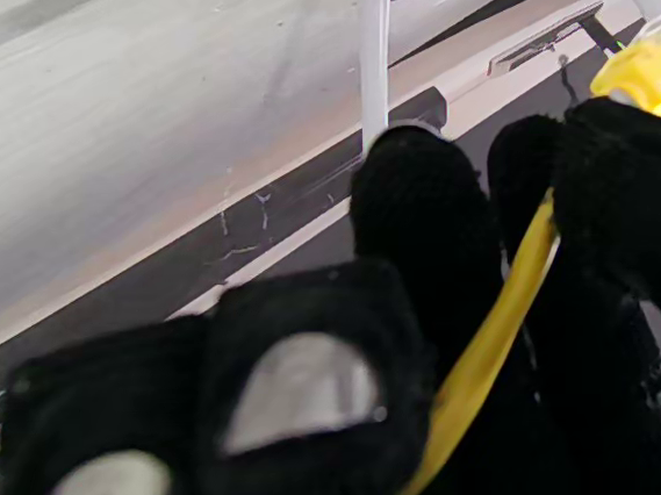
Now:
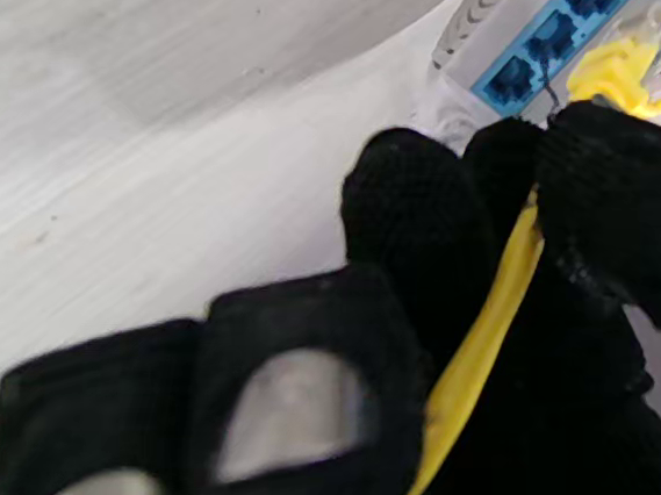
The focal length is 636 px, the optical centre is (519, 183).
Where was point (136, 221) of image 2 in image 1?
out of view
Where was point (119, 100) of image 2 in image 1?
out of view
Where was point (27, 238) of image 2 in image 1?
out of view
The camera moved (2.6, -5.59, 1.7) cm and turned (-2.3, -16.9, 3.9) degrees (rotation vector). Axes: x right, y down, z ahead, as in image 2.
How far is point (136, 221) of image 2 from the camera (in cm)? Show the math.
In image 1: out of view, so can't triangulate
Depth ≈ 20.1 cm
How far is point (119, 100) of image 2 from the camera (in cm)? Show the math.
In image 1: out of view, so can't triangulate
Depth ≈ 15.0 cm
